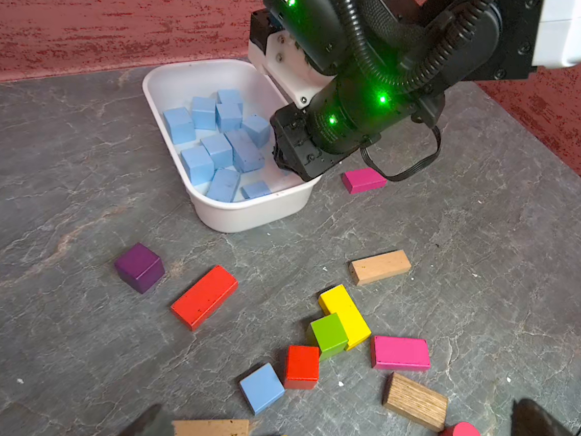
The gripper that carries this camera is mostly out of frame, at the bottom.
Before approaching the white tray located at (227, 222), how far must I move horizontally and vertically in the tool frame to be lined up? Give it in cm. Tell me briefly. Move 12.6 cm to the left and 8.3 cm down.
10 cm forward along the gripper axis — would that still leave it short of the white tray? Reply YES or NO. YES
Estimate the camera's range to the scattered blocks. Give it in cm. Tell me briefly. I'd say 33.8 cm.
